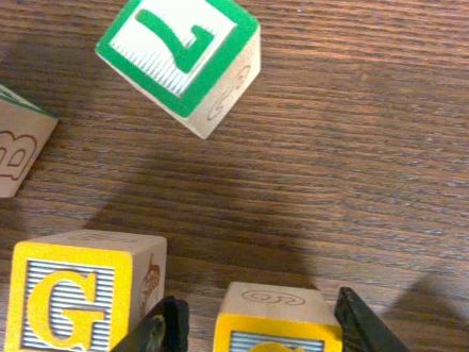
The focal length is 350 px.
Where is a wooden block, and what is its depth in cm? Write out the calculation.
Location: (277, 330)
Edges: (215, 332), (341, 332)
Span in the image = 341 - 215 = 126 px
Actual span ≈ 2.9 cm
Depth = focal length * actual span / span in the image = 350 * 2.9 / 126 = 8.1 cm
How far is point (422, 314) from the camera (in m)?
0.11
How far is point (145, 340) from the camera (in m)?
0.07
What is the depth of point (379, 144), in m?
0.12
